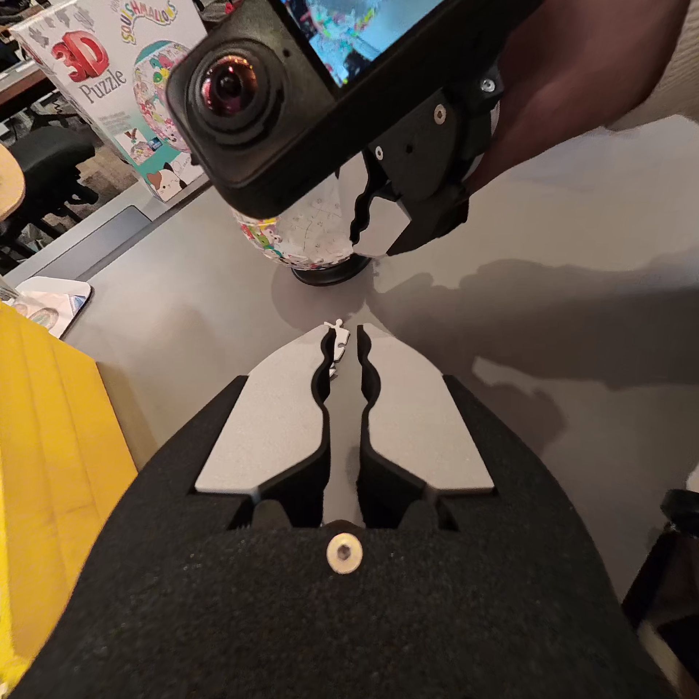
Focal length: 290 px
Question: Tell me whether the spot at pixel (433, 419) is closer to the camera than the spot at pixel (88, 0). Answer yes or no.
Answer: Yes

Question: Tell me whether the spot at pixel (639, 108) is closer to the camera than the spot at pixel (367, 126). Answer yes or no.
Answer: No

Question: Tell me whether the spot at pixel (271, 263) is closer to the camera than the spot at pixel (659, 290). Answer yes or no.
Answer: No

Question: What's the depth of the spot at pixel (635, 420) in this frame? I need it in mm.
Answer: Roughly 172 mm

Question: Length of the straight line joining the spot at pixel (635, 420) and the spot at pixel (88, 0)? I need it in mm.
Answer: Roughly 623 mm

